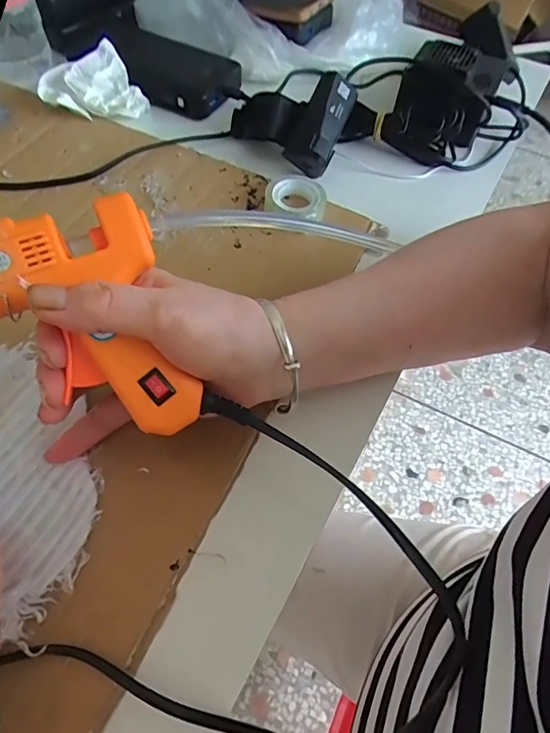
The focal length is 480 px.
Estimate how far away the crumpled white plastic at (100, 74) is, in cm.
42.1
